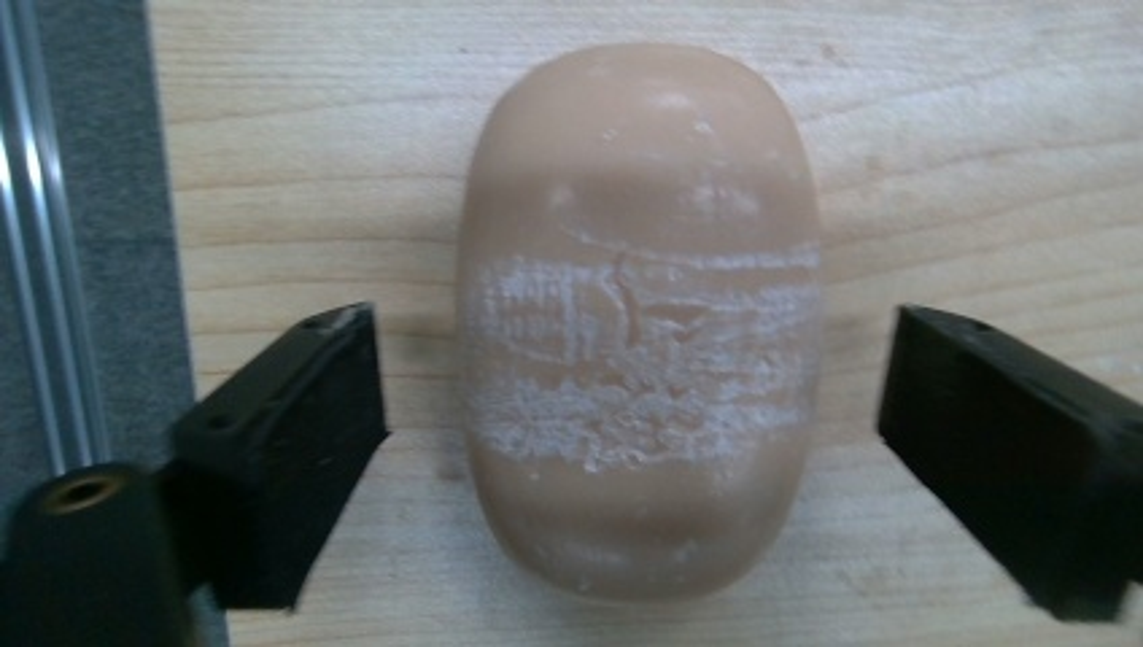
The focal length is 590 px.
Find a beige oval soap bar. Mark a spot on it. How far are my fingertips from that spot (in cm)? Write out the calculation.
Where the fingertips would meet: pixel (621, 362), depth ~ 11.4 cm
Beige oval soap bar: pixel (640, 292), depth ~ 8.0 cm
Ahead = object depth - fingertip depth = 8.0 - 11.4 = -3.4 cm
Right of the fingertips ~ 0.0 cm
Down from the fingertips ~ -1.2 cm
Distance = sqrt(ahead**2 + right**2 + down**2) = sqrt((-3.4)**2 + 0.0**2 + (-1.2)**2) = 3.6 cm
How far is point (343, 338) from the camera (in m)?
0.082
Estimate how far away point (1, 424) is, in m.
0.767
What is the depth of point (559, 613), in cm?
12.0
